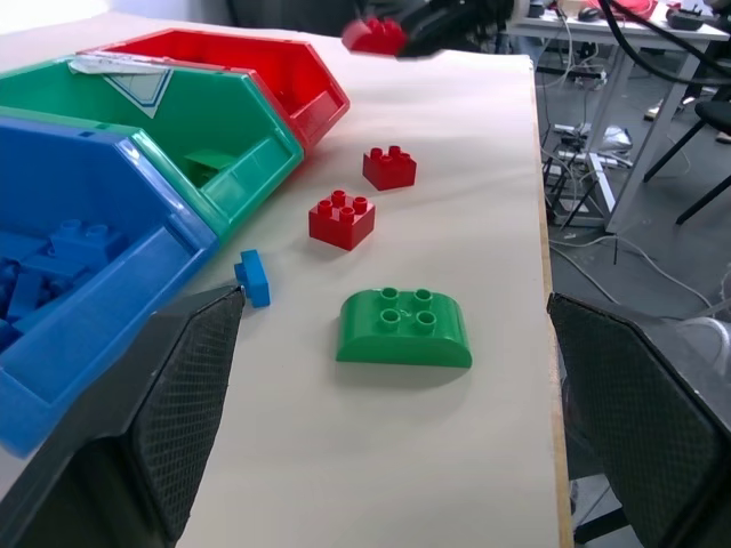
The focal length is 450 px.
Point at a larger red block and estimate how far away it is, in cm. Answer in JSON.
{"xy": [340, 222], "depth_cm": 27.7}
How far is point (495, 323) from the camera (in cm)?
23.3
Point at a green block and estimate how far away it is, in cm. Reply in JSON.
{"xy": [390, 325], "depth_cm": 20.1}
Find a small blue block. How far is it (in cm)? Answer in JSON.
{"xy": [249, 271], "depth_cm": 23.9}
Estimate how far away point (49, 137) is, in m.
0.215
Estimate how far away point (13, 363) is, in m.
0.143
